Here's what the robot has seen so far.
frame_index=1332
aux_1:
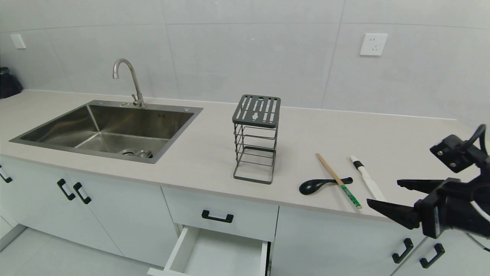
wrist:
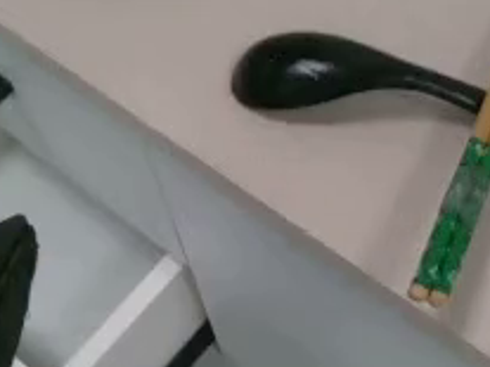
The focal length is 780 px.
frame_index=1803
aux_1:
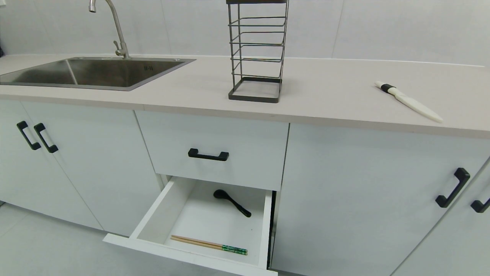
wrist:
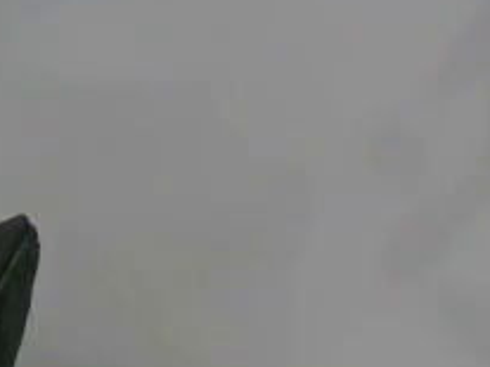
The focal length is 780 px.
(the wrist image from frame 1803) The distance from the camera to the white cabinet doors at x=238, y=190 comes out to 0.398 m.
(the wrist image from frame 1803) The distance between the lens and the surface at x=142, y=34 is 0.365 m.
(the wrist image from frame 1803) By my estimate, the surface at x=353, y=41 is 0.341 m from the camera.
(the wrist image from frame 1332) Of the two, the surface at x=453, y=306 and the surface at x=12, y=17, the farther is the surface at x=12, y=17.
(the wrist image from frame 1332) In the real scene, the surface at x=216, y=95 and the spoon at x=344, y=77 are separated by 0.059 m, point to point.
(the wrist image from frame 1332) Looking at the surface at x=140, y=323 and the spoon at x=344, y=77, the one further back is the surface at x=140, y=323.
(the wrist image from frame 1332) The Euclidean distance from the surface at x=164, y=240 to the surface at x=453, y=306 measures 0.333 m.
